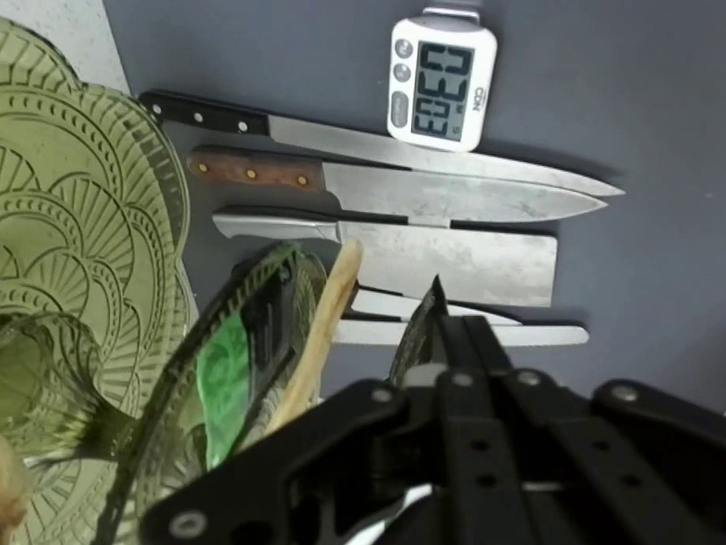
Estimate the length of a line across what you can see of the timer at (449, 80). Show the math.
Actual span: about 6.0 cm
Opposite edges: (391, 75), (489, 84)
Apparent span = sqrt((489 - 391)^2 + (84 - 75)^2) = 98 px
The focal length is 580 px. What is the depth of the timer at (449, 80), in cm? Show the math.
Depth = focal length * actual span / apparent span = 580 * 6.0 / 98 = 35.5 cm
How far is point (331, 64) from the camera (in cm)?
39.5
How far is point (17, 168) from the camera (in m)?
0.246
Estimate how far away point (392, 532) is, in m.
0.086
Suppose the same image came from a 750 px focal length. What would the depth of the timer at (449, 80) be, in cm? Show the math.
Depth = focal length * actual span / apparent span = 750 * 6.0 / 98 = 45.9 cm
